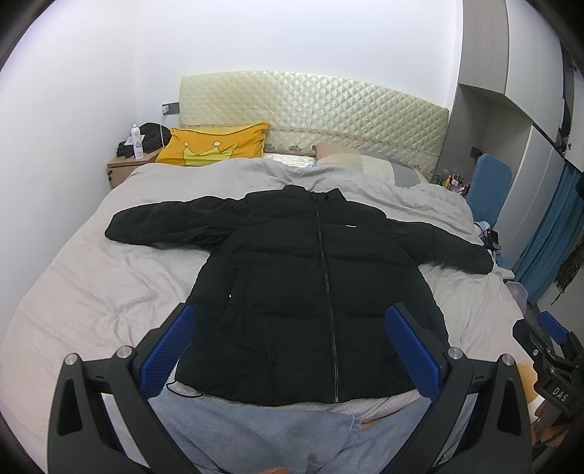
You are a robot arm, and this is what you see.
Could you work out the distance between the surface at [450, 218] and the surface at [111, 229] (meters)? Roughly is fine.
approx 1.34 m
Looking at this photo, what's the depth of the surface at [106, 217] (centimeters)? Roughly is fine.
Somewhere near 65 cm.
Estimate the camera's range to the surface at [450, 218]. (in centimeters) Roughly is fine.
Close to 82 cm.
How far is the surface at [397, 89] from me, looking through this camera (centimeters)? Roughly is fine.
Somewhere near 104 cm.
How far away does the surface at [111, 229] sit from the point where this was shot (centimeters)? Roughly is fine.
I'd say 56 cm.
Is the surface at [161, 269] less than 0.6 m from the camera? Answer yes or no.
yes
